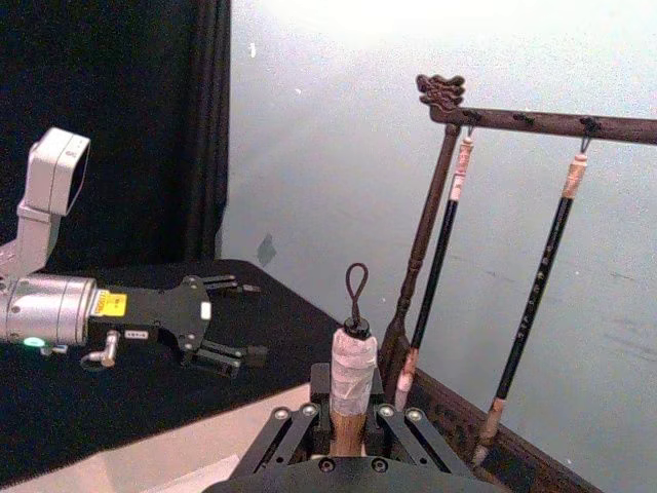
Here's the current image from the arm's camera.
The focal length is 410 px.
Relative to the camera, the spot at (390, 145) sits at a depth of 58.5cm.
The distance separating the black curtain at (104, 83) and the thick wooden-handled brush at (351, 375) is roughly 89.8cm.
The direct distance between the spot at (390, 145) and the spot at (104, 426) works out to 49.4cm.
The picture puts the thick wooden-handled brush at (351, 375) at a depth of 12.3cm.
From the spot at (271, 230) to the spot at (73, 247) it is 42.1cm.
The spot at (73, 247) sits 84.4cm from the camera.
A string stretched from the spot at (165, 93) to the spot at (223, 104) would measure 12.4cm.
